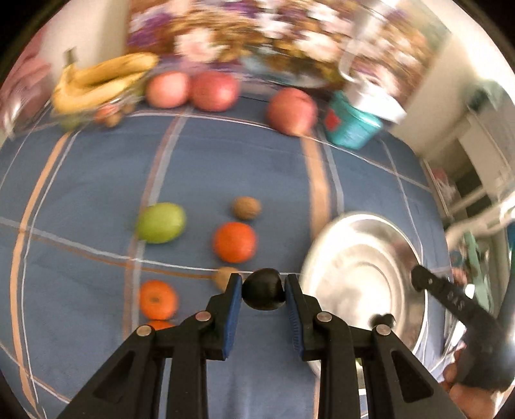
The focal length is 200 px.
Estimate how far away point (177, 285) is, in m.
0.170
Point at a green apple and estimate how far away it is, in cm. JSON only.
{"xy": [161, 222], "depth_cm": 16.0}
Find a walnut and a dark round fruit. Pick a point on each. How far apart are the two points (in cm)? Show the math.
Walnut: at (246, 208), depth ≈ 20.0 cm
Dark round fruit: at (265, 289), depth ≈ 11.2 cm
Difference across the image ≈ 5.7 cm
Depth difference = 20.0 - 11.2 = 8.8 cm
Total distance = √(difference across the image² + depth difference²) = √(5.7² + 8.8²) = 10.5 cm
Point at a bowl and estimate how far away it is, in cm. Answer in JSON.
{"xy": [364, 258], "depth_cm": 23.7}
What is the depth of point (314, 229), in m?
0.229
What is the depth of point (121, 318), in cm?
14.1
